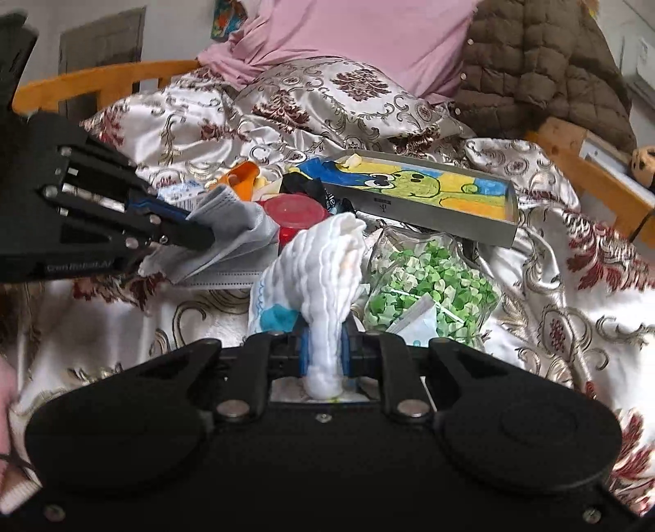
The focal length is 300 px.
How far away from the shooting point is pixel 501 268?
1.165 feet

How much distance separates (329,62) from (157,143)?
26.76 inches

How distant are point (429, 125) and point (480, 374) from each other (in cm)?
85.0

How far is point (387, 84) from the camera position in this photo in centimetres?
83.5

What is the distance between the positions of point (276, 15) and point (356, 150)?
0.80 meters

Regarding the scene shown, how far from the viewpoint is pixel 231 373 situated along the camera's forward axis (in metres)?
0.07

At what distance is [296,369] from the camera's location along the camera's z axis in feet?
0.31

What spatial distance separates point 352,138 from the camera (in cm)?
75.0

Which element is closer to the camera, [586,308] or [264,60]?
[586,308]

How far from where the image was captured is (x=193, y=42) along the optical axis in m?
1.16

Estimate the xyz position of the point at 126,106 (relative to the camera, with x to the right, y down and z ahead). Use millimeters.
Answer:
(-343, -245, 394)

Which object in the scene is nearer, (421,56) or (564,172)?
(564,172)

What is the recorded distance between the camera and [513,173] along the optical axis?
0.62 metres

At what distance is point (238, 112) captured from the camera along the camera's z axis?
0.71 m

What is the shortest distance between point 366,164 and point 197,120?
1.211 feet

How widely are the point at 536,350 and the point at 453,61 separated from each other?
1.25 meters

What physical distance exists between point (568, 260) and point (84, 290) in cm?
51.1

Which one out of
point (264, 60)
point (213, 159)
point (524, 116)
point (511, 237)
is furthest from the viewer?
point (264, 60)

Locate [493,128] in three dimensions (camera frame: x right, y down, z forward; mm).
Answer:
(520, -383, 801)

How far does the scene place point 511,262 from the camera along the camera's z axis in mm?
353

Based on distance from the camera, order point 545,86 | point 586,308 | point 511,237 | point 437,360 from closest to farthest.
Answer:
point 437,360 → point 586,308 → point 511,237 → point 545,86

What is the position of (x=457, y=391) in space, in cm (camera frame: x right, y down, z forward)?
(3.0, 3.2, 5.9)
